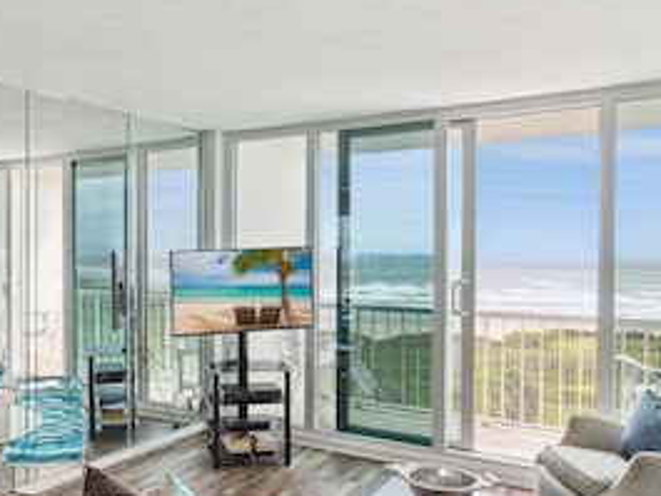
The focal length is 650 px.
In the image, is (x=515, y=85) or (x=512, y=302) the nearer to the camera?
(x=515, y=85)

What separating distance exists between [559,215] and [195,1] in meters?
2.95

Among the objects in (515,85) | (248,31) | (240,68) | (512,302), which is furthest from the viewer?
(512,302)

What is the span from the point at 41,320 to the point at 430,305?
103 inches

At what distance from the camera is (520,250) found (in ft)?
15.3

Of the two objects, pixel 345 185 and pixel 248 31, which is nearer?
pixel 248 31

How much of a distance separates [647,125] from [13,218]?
149 inches

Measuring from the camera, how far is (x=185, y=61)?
3.22m

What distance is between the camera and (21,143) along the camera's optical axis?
358 centimetres

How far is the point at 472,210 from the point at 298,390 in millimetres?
1884

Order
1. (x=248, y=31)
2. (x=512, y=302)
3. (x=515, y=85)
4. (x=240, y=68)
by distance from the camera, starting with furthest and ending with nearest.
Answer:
(x=512, y=302)
(x=515, y=85)
(x=240, y=68)
(x=248, y=31)

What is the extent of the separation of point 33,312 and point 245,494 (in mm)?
1703

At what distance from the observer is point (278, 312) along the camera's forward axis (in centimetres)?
469

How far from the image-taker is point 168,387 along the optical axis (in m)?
4.97

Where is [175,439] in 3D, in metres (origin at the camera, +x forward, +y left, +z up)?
(4.87, 1.21, -1.48)

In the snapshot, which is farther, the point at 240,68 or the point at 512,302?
the point at 512,302

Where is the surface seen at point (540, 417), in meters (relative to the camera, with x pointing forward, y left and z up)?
(5.18, -1.45, -1.24)

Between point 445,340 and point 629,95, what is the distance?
6.08ft

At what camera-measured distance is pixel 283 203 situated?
526 centimetres

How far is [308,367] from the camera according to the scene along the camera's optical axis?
5104mm

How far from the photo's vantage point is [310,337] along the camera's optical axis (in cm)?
511

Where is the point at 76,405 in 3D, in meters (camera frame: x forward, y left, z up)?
(3.90, 1.63, -1.00)

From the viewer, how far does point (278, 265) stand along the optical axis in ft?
15.4
